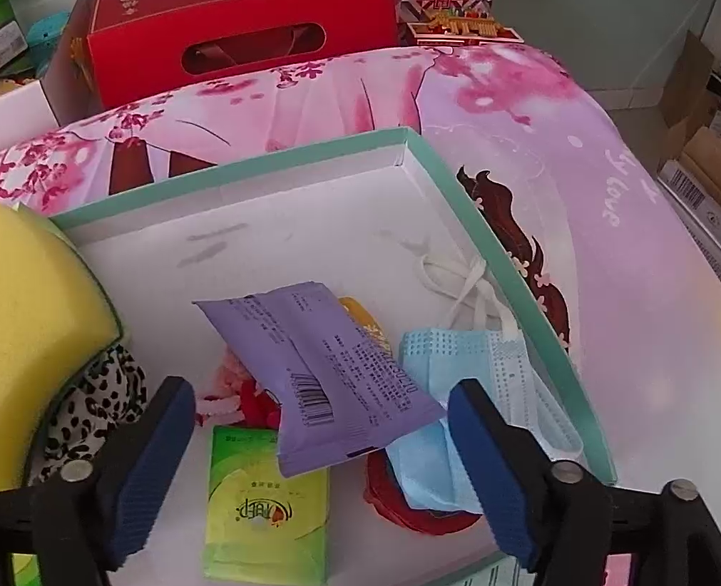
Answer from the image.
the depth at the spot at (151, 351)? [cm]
20.3 cm
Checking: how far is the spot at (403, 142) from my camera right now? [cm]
26.8 cm
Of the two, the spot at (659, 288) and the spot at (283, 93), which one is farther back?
The spot at (283, 93)
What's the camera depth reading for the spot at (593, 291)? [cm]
23.5 cm
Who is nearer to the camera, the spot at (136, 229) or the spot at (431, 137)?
The spot at (136, 229)
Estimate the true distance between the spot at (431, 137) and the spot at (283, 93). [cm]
12.3 cm
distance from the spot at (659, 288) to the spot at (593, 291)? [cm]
6.1 cm
